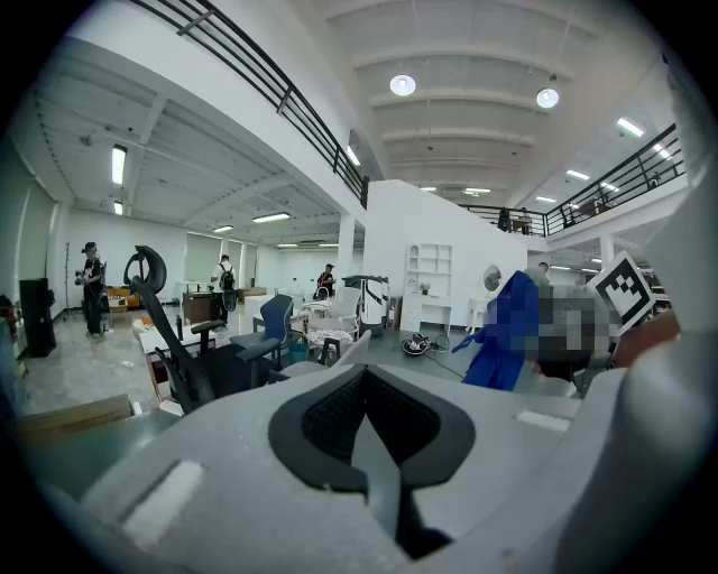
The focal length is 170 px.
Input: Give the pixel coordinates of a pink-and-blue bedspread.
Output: not found
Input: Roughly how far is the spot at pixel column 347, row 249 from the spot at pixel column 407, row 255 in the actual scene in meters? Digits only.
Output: 1.41
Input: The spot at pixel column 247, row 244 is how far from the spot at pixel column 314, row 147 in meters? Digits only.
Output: 5.59
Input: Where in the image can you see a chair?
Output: column 351, row 352
